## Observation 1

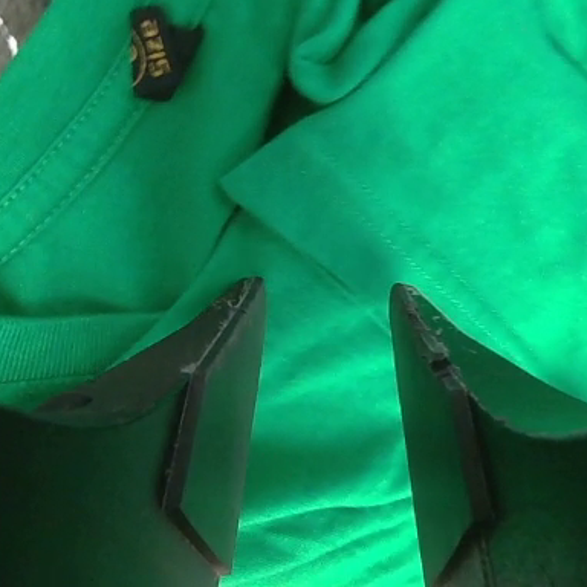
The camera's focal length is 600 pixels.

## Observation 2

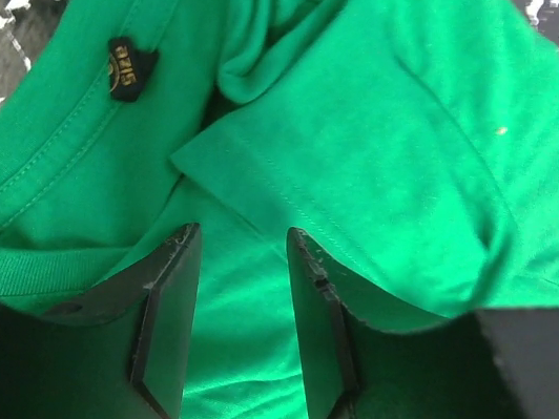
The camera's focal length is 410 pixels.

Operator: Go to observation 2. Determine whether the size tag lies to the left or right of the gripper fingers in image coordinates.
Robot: Left
